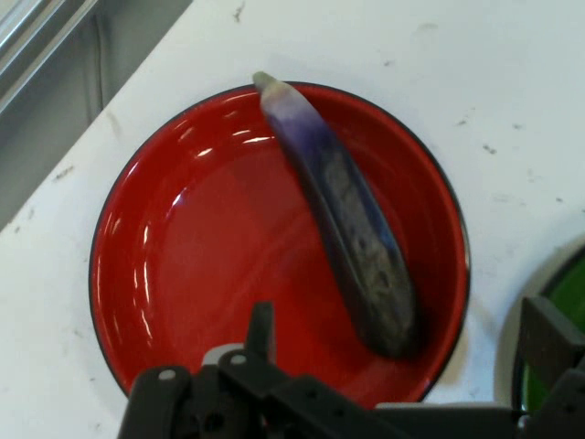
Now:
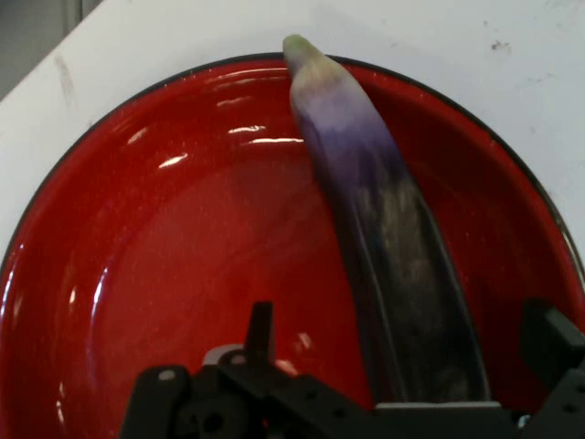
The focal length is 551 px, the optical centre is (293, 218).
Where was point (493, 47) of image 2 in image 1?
[385, 64]
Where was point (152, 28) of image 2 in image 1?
[168, 85]
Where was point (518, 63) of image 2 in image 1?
[402, 71]
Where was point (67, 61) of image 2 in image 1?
[115, 114]
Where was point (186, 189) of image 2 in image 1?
[204, 180]
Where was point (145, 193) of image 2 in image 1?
[178, 186]
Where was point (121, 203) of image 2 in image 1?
[163, 194]
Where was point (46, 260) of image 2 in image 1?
[121, 234]
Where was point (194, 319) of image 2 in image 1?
[220, 262]
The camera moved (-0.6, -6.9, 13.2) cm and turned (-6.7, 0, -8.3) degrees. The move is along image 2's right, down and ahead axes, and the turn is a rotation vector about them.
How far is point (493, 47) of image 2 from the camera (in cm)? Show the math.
Same point in image 1: (385, 64)
Lens distortion: small
Without the rotation = (385, 64) rotated by (6.7, 0, 8.3) degrees = (416, 8)
Disparity in x = 416 − 493 = -77 px
Pixels from centre = 416 − 293 = 123 px
Depth = (focal length × move right − pixels from centre × move ahead) / disparity = (551 × (-0.6) − 123 × 13.2) / (-77) = (-330.6 − 1623.6) / (-77) = -1954.2 / (-77) = 25.4 cm
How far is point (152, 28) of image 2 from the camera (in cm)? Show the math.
Same point in image 1: (168, 85)
Lens distortion: small
Without the rotation = (168, 85) rotated by (6.7, 0, 8.3) degrees = (189, -3)
Disparity in x = 189 − 152 = 37 px
Pixels from centre = 189 − 293 = -104 px
Depth = (focal length × move right − pixels from centre × move ahead) / disparity = (551 × (-0.6) − (-104) × 13.2) / 37 = (-330.6 − (-1372.8)) / 37 = 1042.2 / 37 = 28.2 cm
